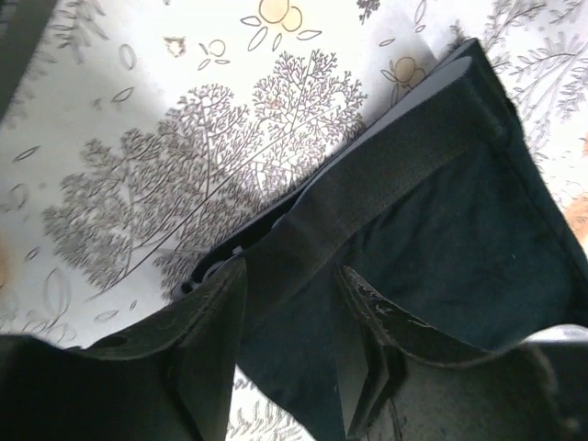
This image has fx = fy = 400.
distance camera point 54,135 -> I'd estimate 129 millimeters.
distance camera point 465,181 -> I'd estimate 189 millimeters.
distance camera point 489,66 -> I'd estimate 163 millimeters.
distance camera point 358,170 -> I'd estimate 154 millimeters.
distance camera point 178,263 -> I'd estimate 162 millimeters.
